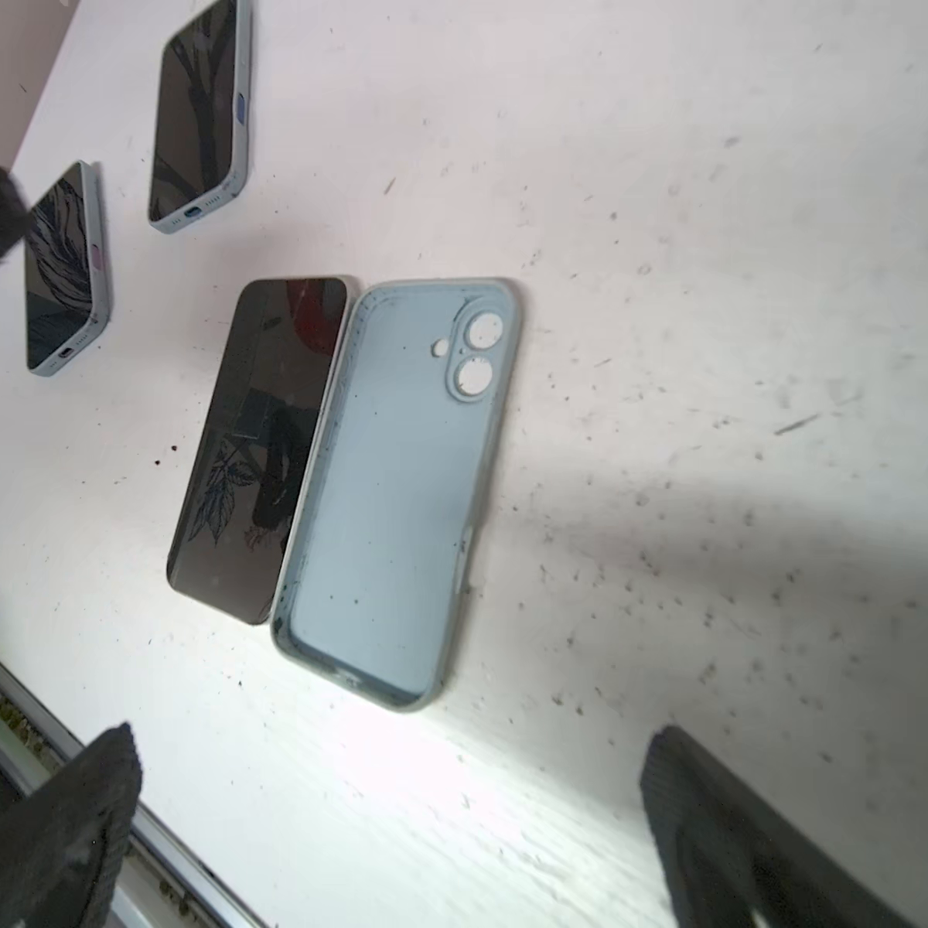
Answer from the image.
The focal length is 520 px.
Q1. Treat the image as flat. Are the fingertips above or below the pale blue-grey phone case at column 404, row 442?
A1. Below.

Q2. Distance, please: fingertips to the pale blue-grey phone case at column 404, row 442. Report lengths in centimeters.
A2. About 12.7 centimeters.

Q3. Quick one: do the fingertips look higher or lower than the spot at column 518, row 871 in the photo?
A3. Higher.

